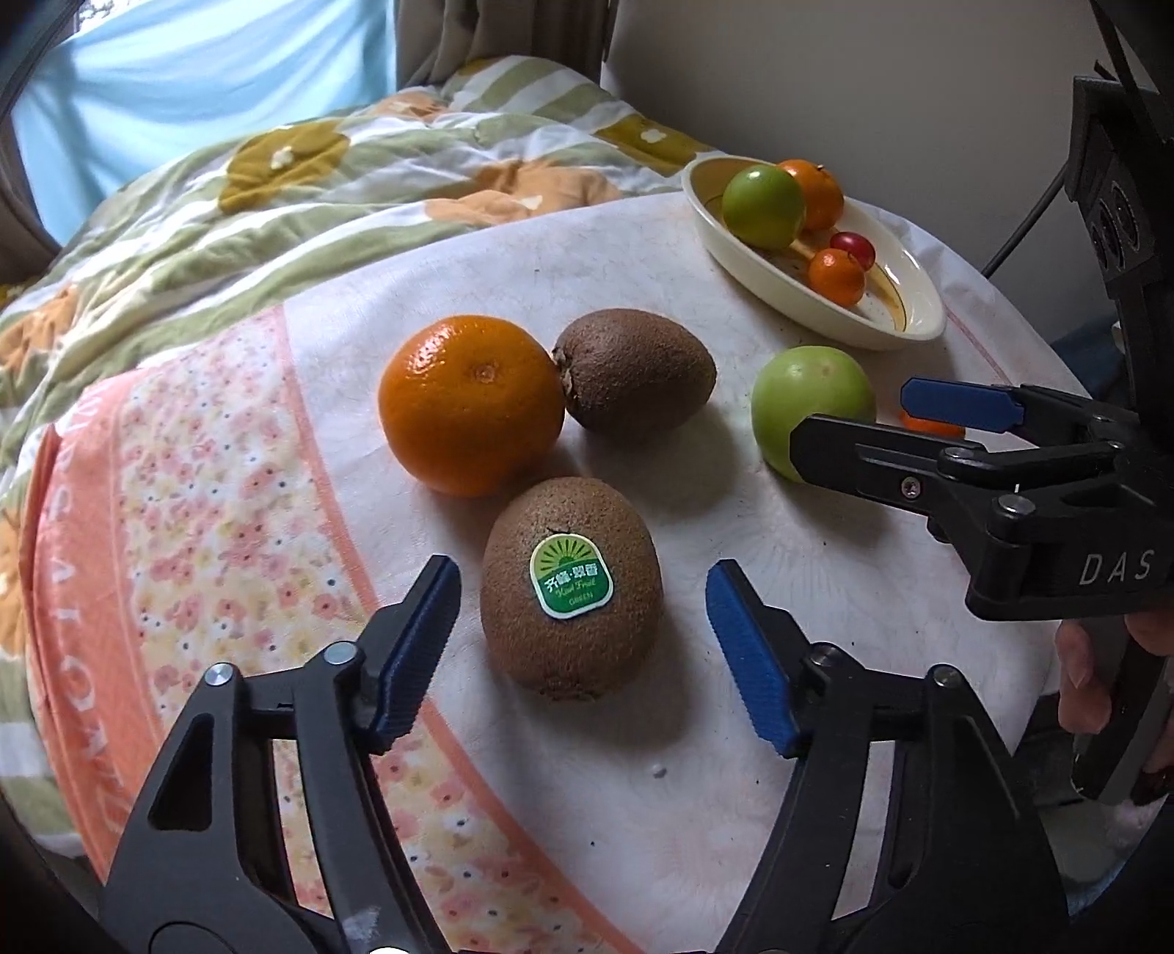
Suppose a laser rangefinder on the camera measures both. Which reflection returns sooner, the kiwi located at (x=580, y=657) or the green fruit located at (x=813, y=379)?
a. the kiwi
b. the green fruit
a. the kiwi
If y increases upward from the bottom of the image, is the y of the kiwi minus the y of the green fruit located at (x=813, y=379) negative or positive?
a. negative
b. positive
a. negative
If the picture were mirrored horizontally, on which side of the green fruit located at (x=813, y=379) would the orange located at (x=470, y=395) show up, right or left?
a. right
b. left
a. right
Going to the orange located at (x=470, y=395) after the green fruit located at (x=813, y=379), would the gripper head right or left?
a. right
b. left
b. left
Moving your eyes upward from the bottom of the picture, which do you hit first: the kiwi or the green fruit located at (x=813, y=379)?
a. the kiwi
b. the green fruit
a. the kiwi
Dragging both straight at the camera, does the kiwi reach it after the green fruit located at (x=813, y=379)?
a. no
b. yes
a. no
